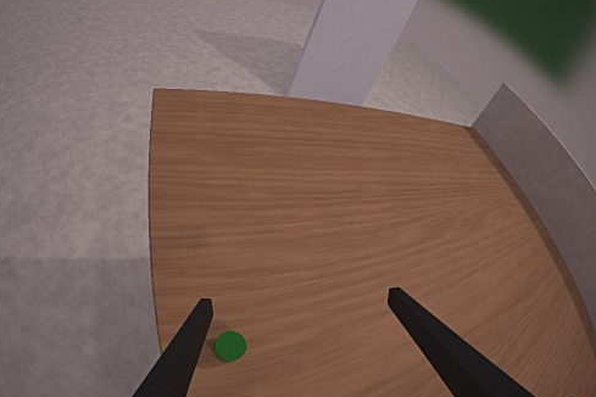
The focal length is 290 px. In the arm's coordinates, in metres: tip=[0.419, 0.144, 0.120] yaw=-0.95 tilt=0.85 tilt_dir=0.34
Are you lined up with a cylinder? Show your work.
Cylinder: at (229, 346)
Going straight down, the gripper lands at: (243, 349)
Offset right in the picture ≈ -0.010 m
Offset up in the picture ≈ 0.001 m
Picture right, in the arm's axes = (cos(yaw), sin(yaw)) = (cos(-0.95), sin(-0.95)) = (0.582, -0.813)
Picture up, in the arm's axes = (-sin(yaw), cos(yaw)) = (0.813, 0.582)
Move = offset right × picture right + offset up × picture up = -0.010 × (0.582, -0.813) + 0.001 × (0.813, 0.582) = (-0.005, 0.009) m
Target = tip + move = (0.419, 0.144) + (-0.005, 0.009) = (0.414, 0.153) m
Distance to move = √((-0.005)² + 0.009²) = 0.010 m
Lined up (within 0.02 m)? 0.010 < 0.02, so yes
